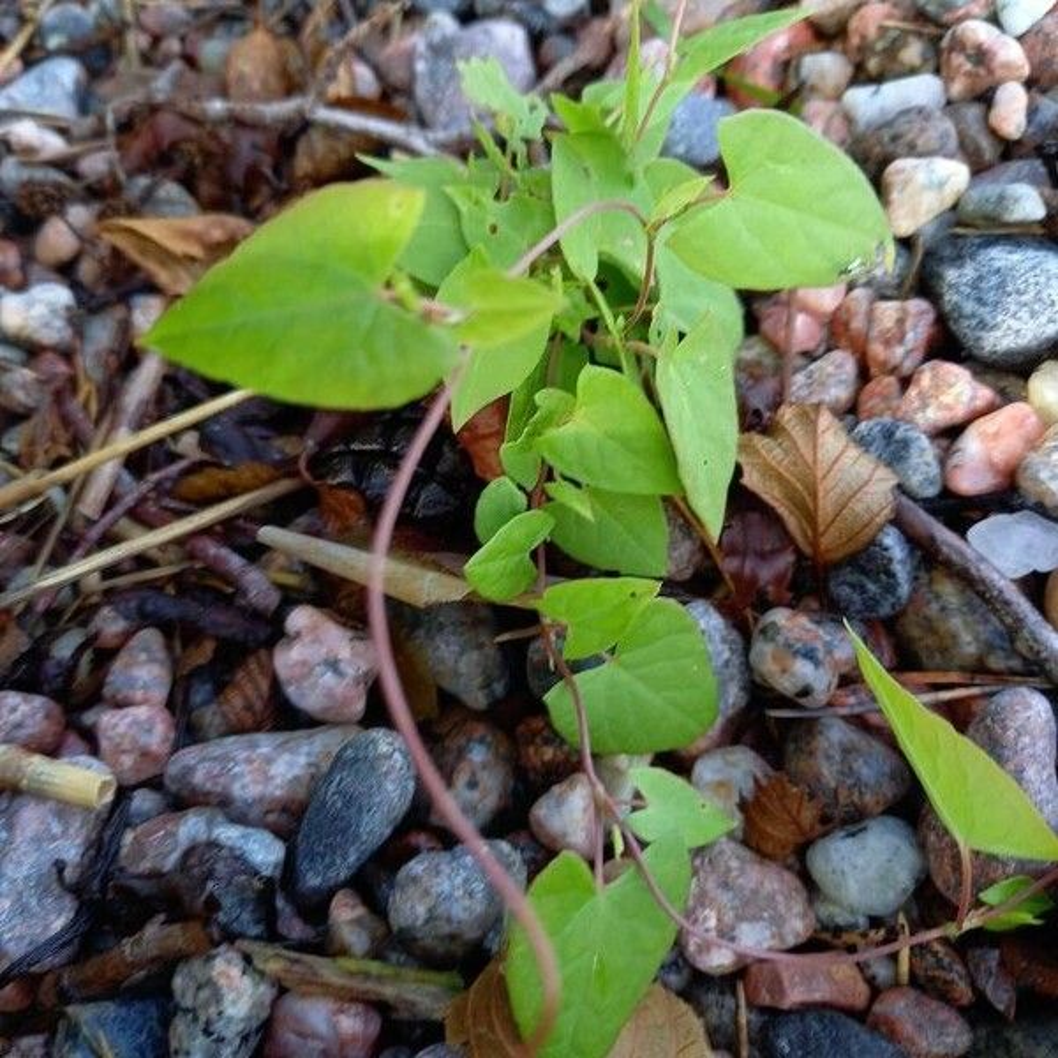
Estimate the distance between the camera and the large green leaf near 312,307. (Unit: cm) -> 24.7
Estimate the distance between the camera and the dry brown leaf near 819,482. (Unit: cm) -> 33.1
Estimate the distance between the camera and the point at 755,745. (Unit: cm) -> 33.0
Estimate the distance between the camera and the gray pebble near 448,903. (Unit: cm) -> 30.3
